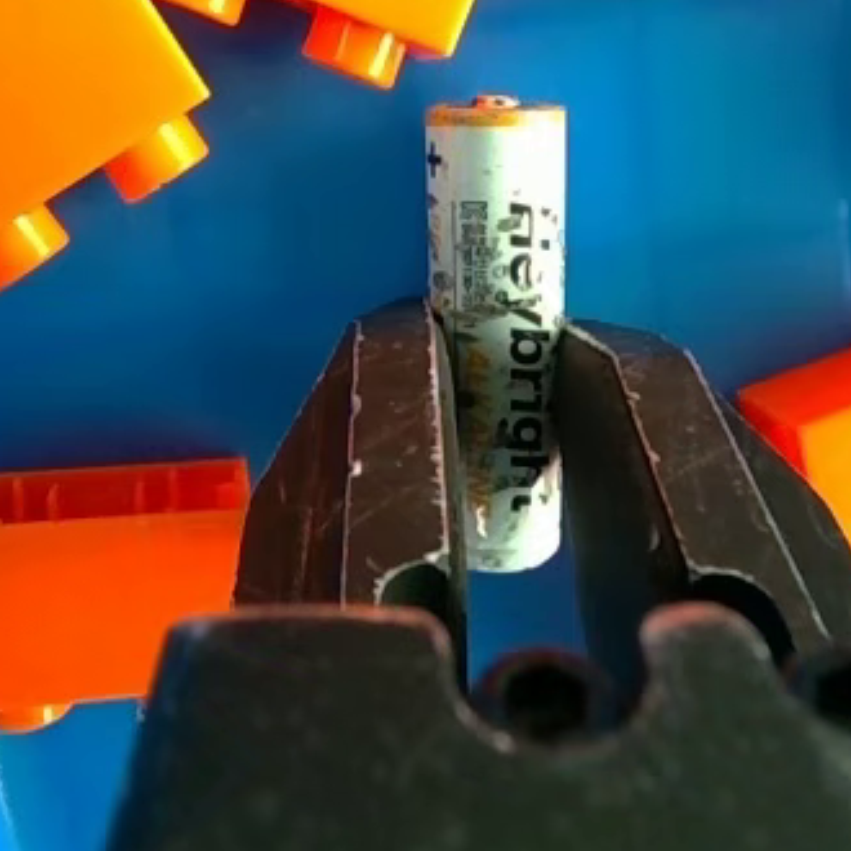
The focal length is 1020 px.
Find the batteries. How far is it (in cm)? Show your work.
Position in the image: (493, 310)
Opposite edges: (496, 99), (496, 573)
Size in pixels = 573 − 99 = 474 px
Actual size ≈ 5.0 cm
Distance from the camera = focal length × actual size ÷ size in pixels = 1020 × 5.0 ÷ 474 = 10.8 cm
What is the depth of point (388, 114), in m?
0.117
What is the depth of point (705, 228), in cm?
12.8
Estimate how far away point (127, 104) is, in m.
0.097
